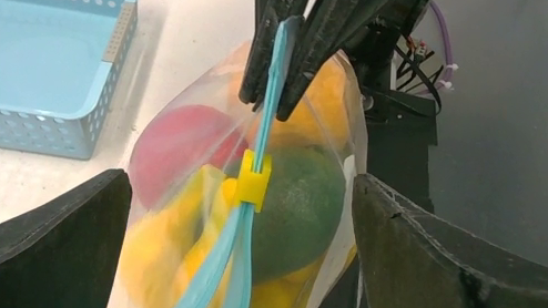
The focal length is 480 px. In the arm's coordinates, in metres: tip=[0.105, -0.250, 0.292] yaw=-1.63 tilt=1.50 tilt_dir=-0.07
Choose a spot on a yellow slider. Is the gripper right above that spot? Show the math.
Yellow slider: at (252, 180)
Going straight down, the gripper lands at: (239, 181)
Error right in the image ≈ 0.003 m
Error up in the image ≈ -0.004 m
Image right, in the arm's axes = (cos(yaw), sin(yaw)) = (cos(-1.63), sin(-1.63)) = (-0.059, -0.998)
Image up, in the arm's axes = (-sin(yaw), cos(yaw)) = (0.998, -0.059)
Move = error right × image right + error up × image up = 0.003 × (-0.059, -0.998) + (-0.004) × (0.998, -0.059) = (-0.004, -0.003) m
Goal = tip + move = (0.105, -0.250) + (-0.004, -0.003) = (0.101, -0.253) m
Distance to move = √((-0.004)² + (-0.003)²) = 0.005 m
Lined up (within 0.02 m)? 0.005 < 0.02, so yes
